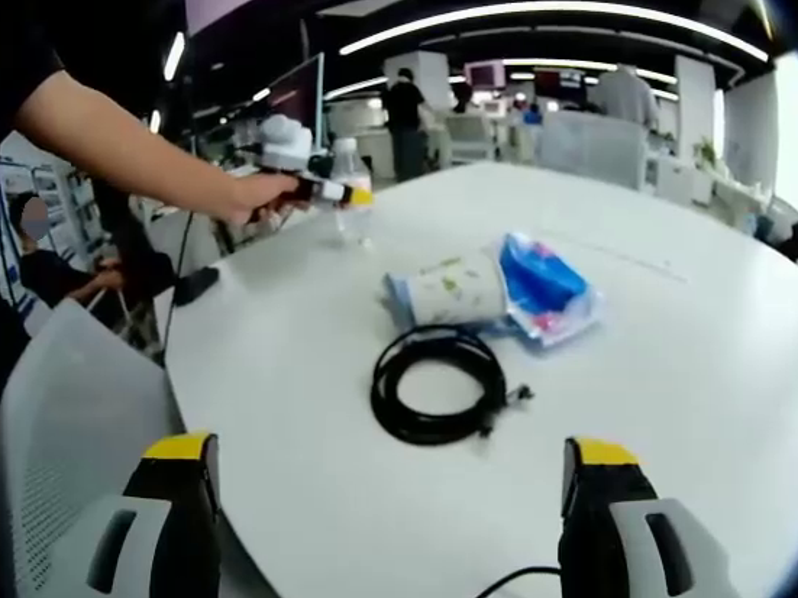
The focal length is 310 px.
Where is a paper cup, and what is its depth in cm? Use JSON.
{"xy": [464, 291], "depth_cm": 25.3}
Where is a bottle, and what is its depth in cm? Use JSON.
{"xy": [348, 170], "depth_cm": 43.9}
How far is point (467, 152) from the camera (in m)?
2.532
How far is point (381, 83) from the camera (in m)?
4.548
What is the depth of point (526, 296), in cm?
30.1
